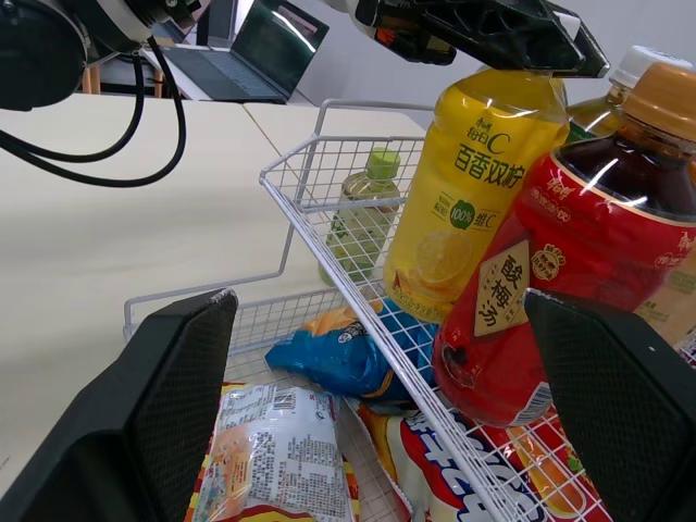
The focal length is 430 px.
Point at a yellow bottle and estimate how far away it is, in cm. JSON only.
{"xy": [498, 119], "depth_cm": 17.2}
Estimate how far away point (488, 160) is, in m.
0.182
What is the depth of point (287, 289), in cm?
43.6
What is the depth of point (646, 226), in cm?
13.1
